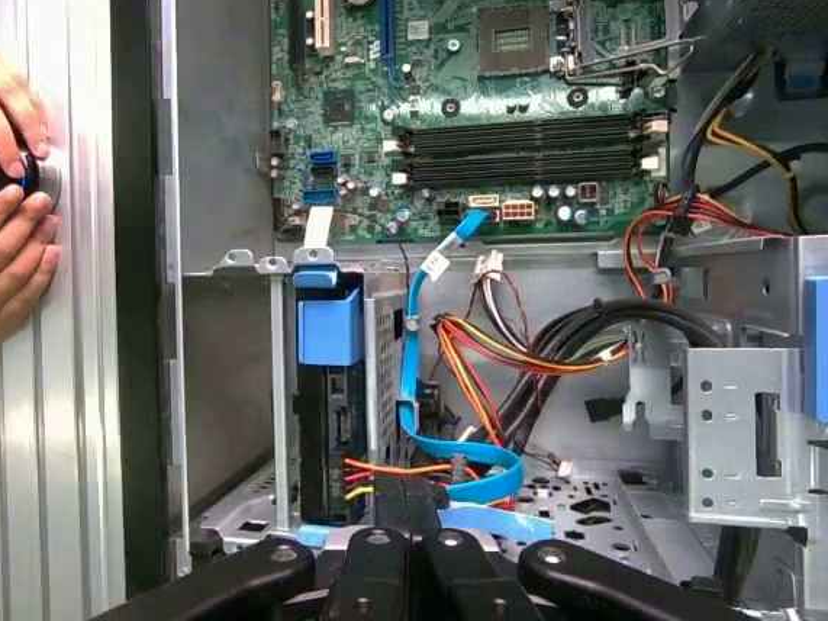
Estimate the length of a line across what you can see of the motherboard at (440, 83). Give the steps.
Real size ≈ 24.1 cm
Edge pixels: (273, 83), (666, 83)
Apparent size = 666 - 273 = 393 px
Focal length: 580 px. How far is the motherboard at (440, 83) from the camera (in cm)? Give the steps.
Depth = focal length × real size / apparent size = 580 × 24.1 / 393 = 35.6 cm
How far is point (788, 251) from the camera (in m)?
0.19
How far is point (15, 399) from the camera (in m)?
0.47
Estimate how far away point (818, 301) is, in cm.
17.9
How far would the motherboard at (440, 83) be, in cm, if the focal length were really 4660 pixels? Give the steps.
Depth = focal length × real size / apparent size = 4660 × 24.1 / 393 = 285.8 cm
